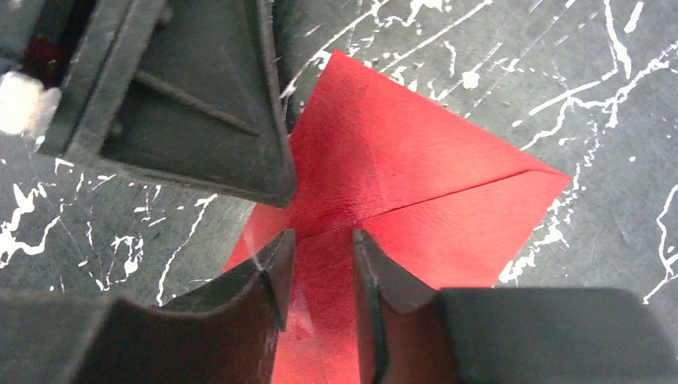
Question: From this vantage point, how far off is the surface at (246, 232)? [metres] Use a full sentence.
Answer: From the lens, the surface at (246, 232) is about 0.156 m away.

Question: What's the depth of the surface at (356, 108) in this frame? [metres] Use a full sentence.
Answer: The camera sees the surface at (356, 108) at a depth of 0.143 m.

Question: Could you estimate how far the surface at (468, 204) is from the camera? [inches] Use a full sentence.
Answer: The camera is separated from the surface at (468, 204) by 5.9 in.

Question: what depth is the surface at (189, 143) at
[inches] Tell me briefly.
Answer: The surface at (189, 143) is at a depth of 4.0 in.

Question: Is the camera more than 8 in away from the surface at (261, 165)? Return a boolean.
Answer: False

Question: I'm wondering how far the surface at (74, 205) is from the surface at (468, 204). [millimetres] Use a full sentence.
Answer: The surface at (74, 205) lies at a distance from the surface at (468, 204) of about 178 mm.

